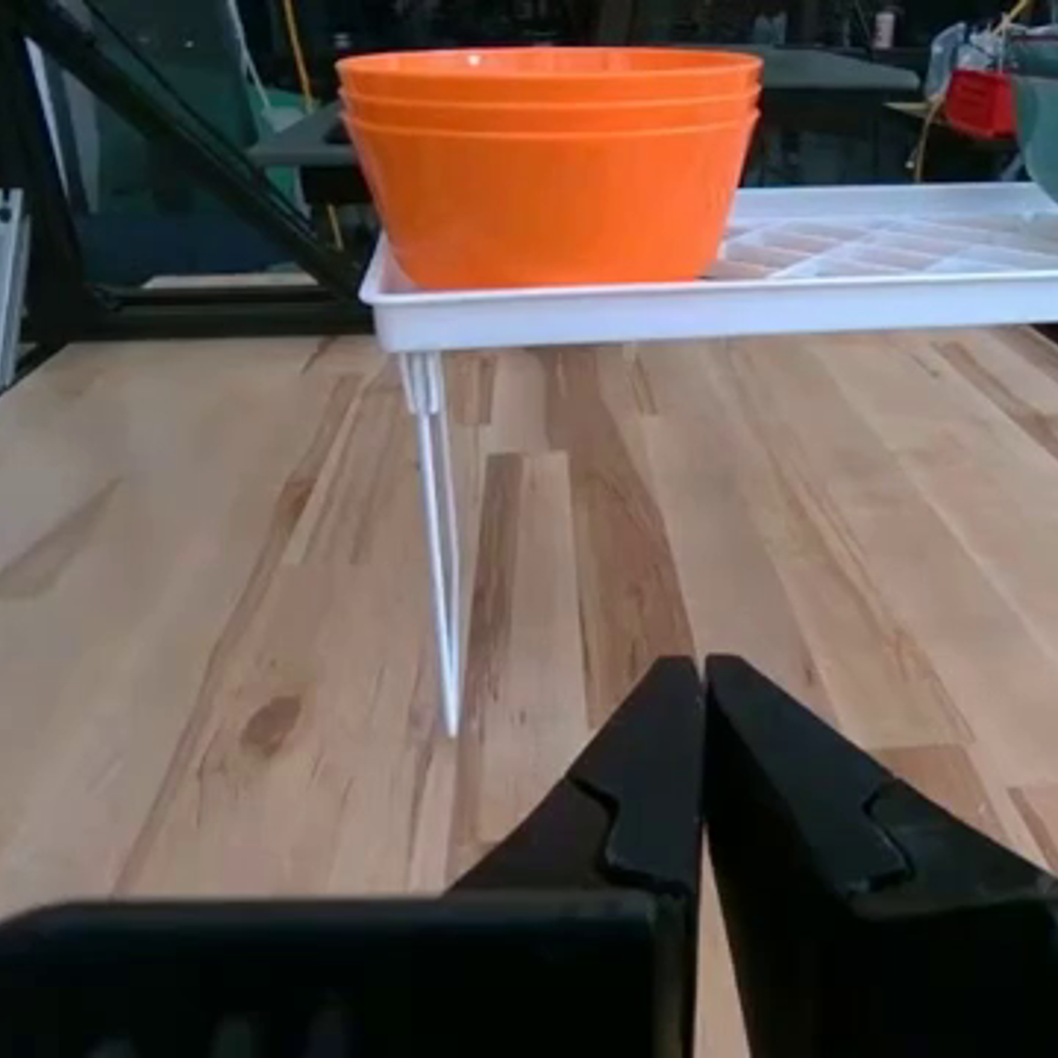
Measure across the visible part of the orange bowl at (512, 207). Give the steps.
Actual size ≈ 10.4 cm
Edge pixels: (374, 201), (730, 201)
Size in the image = 730 − 374 = 356 px
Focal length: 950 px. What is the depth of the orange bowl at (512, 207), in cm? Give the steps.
Depth = focal length × actual size / size in the image = 950 × 10.4 / 356 = 27.8 cm
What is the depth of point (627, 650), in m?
0.371
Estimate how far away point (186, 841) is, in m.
0.287
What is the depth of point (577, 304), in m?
0.260
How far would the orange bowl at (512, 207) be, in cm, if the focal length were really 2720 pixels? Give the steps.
Depth = focal length × actual size / size in the image = 2720 × 10.4 / 356 = 79.5 cm
